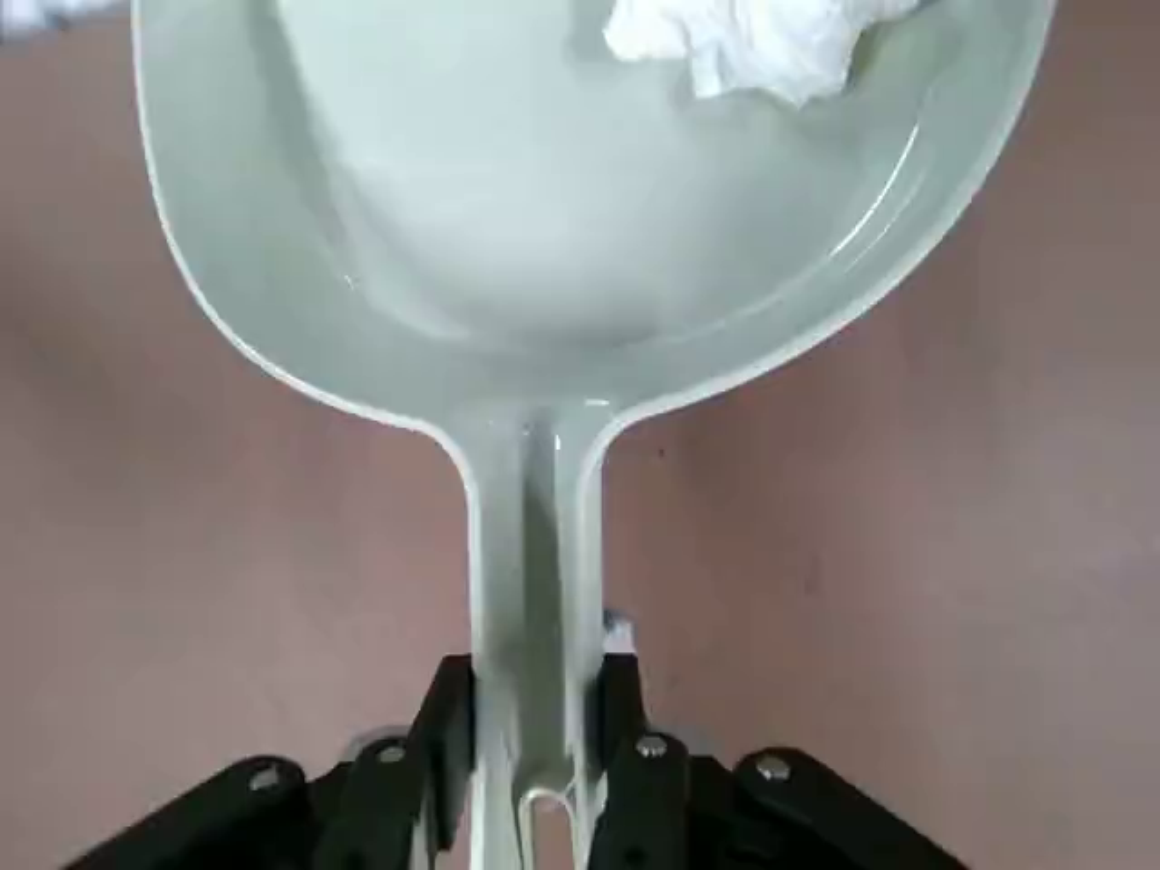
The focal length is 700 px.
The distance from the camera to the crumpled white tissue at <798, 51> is 18.5 cm.
